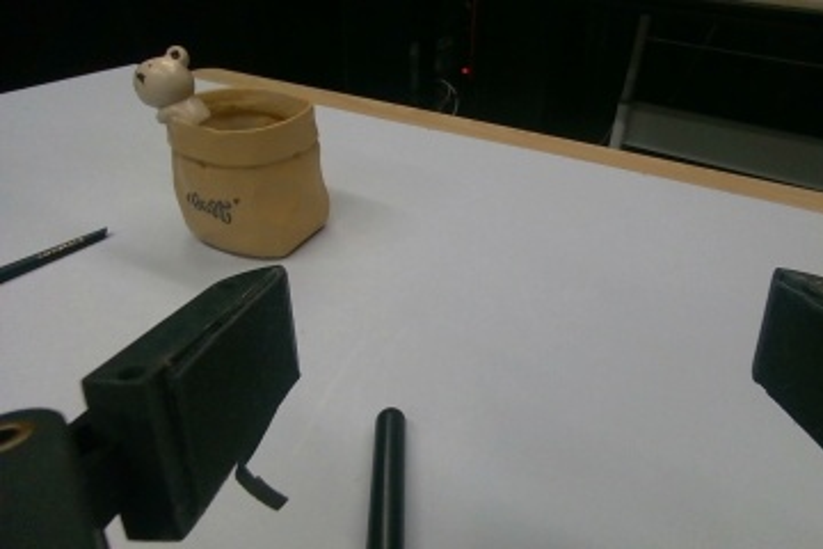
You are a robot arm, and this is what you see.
Input: With the gripper opened to 4.3 inches, will the tan pot fit between the fingers?
Output: Yep
Input: How far away from the viewer does the tan pot sit (inches)?
Output: 10
Input: How far apart are the tan pot at (250,188) and the pencil at (42,257) in real space, point to point (inches)?
Output: 5
